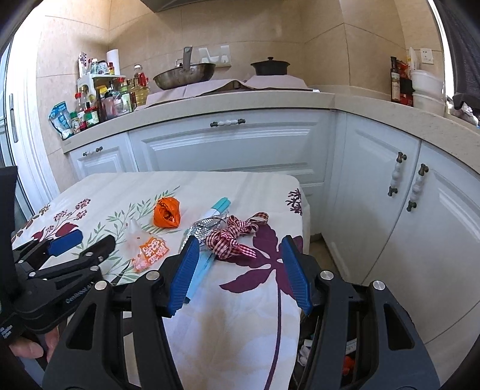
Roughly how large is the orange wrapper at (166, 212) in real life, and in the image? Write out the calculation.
Actual size ≈ 4.7 cm
Edges: (166, 196), (166, 228)
Apparent size = 228 - 196 = 32 px
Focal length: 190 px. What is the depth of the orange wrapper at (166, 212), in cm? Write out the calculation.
Distance from the camera = focal length × actual size / apparent size = 190 × 4.7 / 32 = 27.9 cm
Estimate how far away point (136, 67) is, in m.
0.710
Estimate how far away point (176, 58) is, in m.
0.881
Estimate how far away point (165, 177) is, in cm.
43.0
